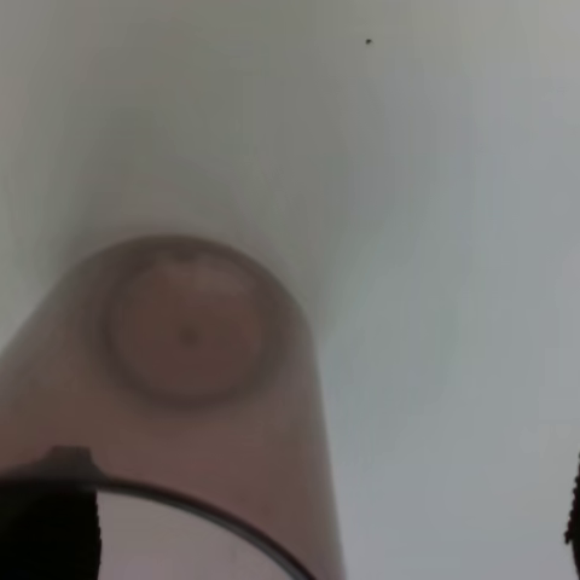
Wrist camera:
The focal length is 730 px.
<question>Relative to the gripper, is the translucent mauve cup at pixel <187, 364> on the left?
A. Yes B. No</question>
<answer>A. Yes</answer>
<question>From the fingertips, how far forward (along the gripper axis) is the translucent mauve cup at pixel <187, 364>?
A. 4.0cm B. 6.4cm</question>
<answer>B. 6.4cm</answer>
